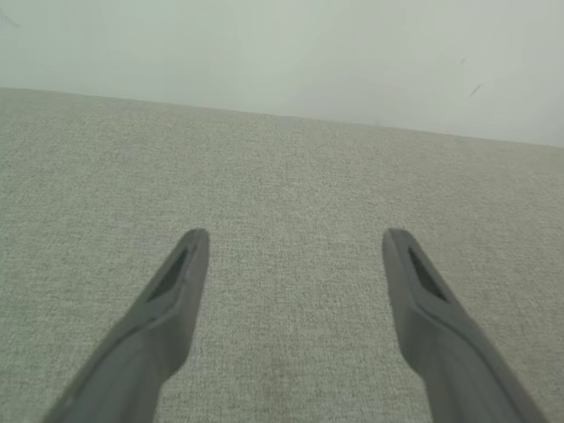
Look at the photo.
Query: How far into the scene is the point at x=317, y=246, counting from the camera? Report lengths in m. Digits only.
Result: 0.23
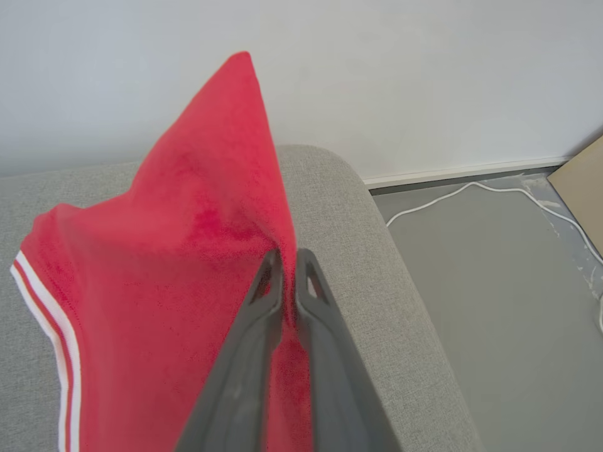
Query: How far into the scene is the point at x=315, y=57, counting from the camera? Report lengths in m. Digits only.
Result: 0.38
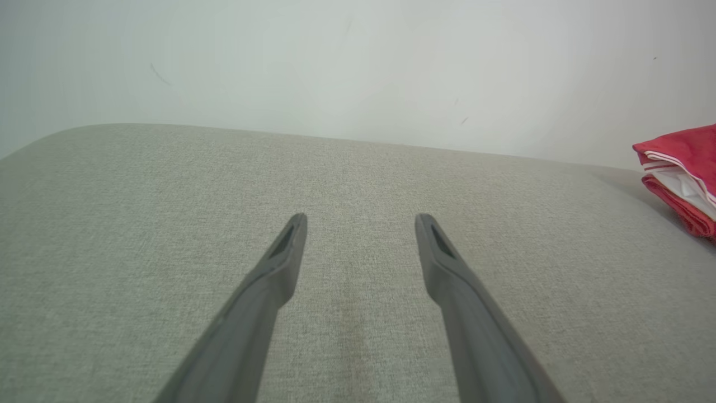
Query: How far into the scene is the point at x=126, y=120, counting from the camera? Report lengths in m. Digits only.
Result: 0.47
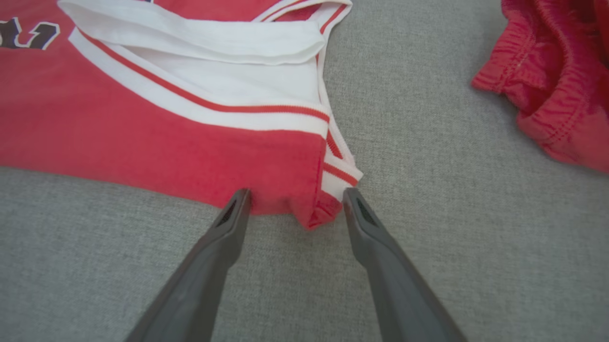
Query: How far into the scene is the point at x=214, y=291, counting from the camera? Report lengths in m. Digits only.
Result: 0.07
